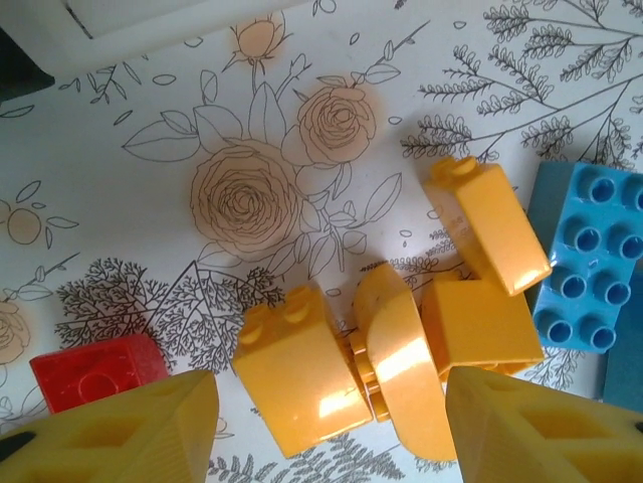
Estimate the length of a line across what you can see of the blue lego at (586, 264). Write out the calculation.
Physical size: about 6.5 cm
Opposite edges: (586, 164), (586, 350)
Size in pixels = 350 - 164 = 186 px
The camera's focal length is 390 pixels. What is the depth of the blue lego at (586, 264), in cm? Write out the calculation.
Depth = focal length * physical size / size in pixels = 390 * 6.5 / 186 = 13.6 cm
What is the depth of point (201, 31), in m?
0.104
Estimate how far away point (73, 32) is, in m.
0.092
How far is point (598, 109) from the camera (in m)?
0.140
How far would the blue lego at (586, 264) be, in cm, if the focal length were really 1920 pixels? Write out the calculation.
Depth = focal length * physical size / size in pixels = 1920 * 6.5 / 186 = 67.1 cm
